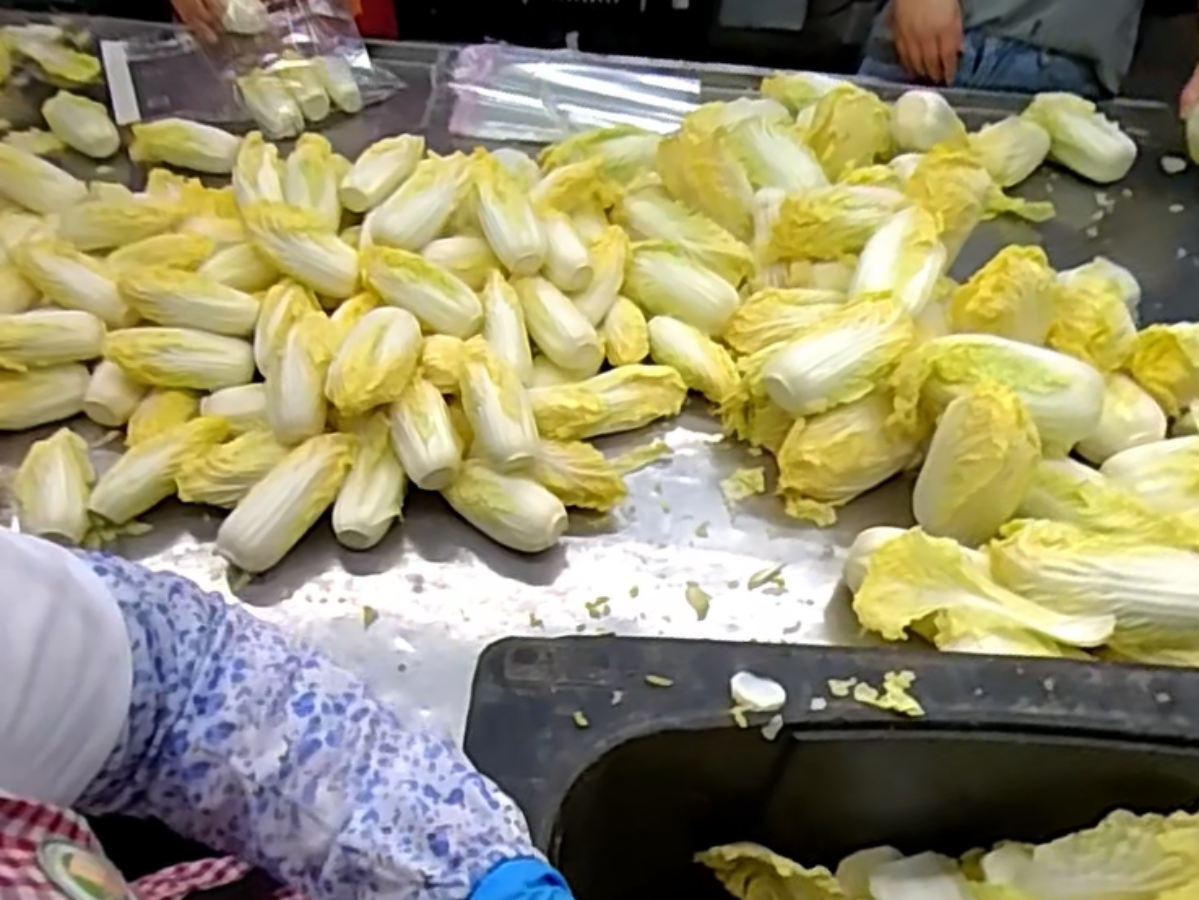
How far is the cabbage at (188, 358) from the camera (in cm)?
77.3
